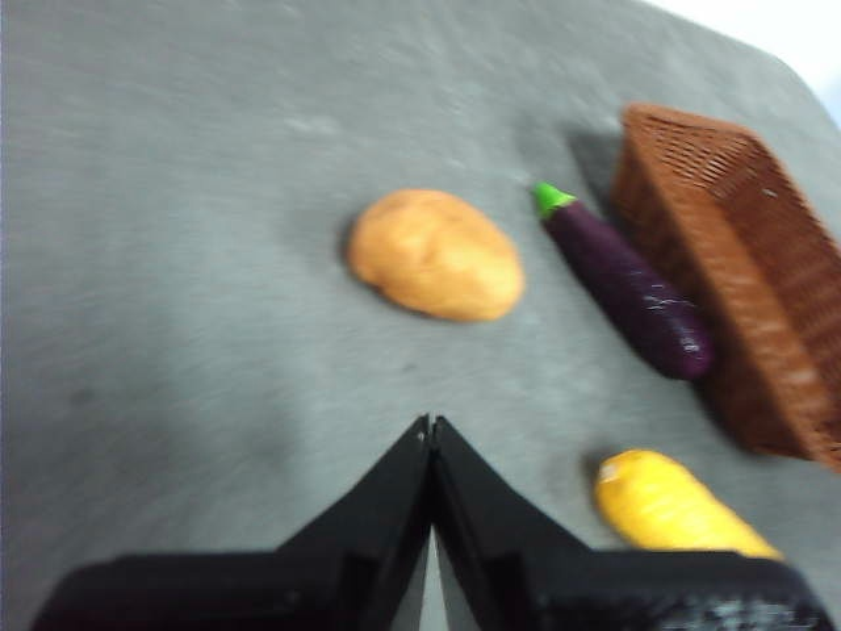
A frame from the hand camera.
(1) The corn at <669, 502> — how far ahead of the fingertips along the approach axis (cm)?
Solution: 13
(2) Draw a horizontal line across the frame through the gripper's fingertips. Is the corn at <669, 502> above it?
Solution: no
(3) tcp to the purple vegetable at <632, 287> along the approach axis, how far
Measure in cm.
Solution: 25
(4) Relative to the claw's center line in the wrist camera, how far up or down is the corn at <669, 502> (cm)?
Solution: down 12
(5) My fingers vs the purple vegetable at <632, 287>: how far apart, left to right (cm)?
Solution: right 13
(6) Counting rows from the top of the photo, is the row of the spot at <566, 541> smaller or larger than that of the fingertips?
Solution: larger
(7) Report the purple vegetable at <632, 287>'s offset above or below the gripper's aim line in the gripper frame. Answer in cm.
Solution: down 4
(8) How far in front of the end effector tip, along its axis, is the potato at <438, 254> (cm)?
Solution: 16
